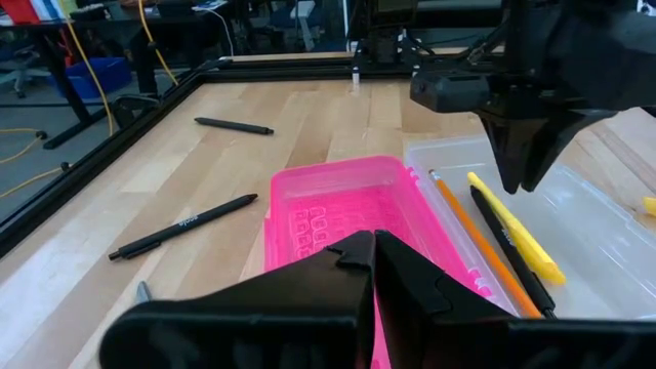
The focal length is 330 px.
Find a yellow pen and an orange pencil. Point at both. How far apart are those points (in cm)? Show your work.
Yellow pen: pixel (538, 260), depth ≈ 25.1 cm
Orange pencil: pixel (514, 287), depth ≈ 24.1 cm
Difference across the image ≈ 3.0 cm
Depth difference = 25.1 - 24.1 = 1.0 cm
Total distance = √(difference across the image² + depth difference²) = √(3.0² + 1.0²) = 3.2 cm
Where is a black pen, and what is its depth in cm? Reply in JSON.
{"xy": [151, 241], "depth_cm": 30.8}
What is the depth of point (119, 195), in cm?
37.7
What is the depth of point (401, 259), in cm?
8.2
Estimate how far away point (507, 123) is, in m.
0.223
